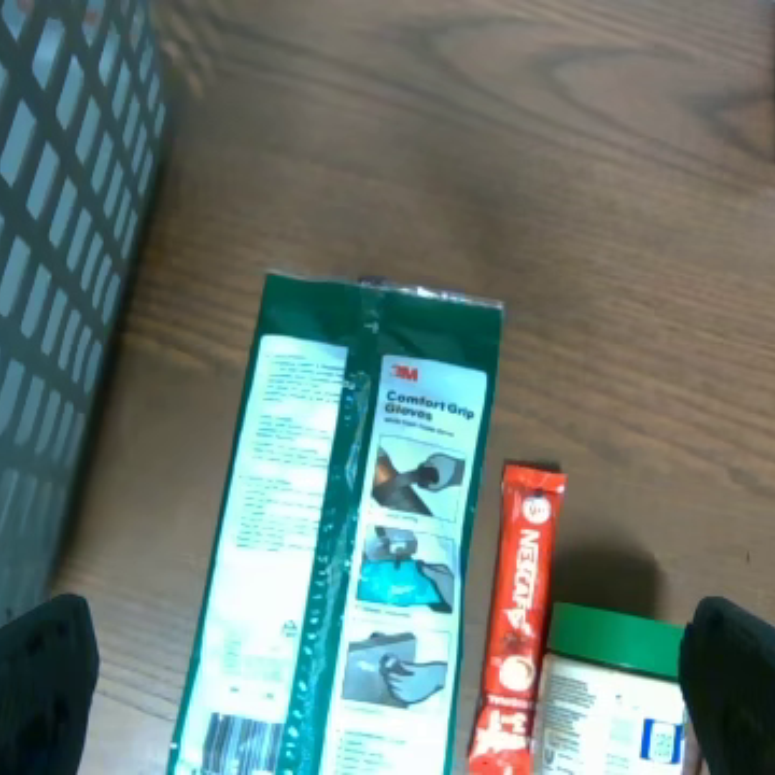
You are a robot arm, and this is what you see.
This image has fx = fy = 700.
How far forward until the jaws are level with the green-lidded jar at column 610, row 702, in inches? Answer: 5.5 inches ahead.
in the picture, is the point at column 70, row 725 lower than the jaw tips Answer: Yes.
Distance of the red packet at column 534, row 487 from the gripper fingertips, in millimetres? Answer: 296 millimetres, roughly.
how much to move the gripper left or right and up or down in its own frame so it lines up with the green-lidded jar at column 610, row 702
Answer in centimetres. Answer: You'd move 9.8 centimetres to the right and 18.2 centimetres down.
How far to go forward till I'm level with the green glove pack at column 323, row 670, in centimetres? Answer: 17.6 centimetres forward.
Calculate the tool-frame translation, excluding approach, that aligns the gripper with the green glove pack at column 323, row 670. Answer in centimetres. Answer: In the gripper frame, pointing the fingers straight at the green glove pack at column 323, row 670 calls for a shift of 2.9 centimetres to the left and 20.4 centimetres down.
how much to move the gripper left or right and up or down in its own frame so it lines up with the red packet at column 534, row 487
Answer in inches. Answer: The alignment correction needed for the red packet at column 534, row 487 in the end effector's frame is 3.2 inches to the right and 5.6 inches down.
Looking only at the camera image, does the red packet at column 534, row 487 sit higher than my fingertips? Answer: Yes.
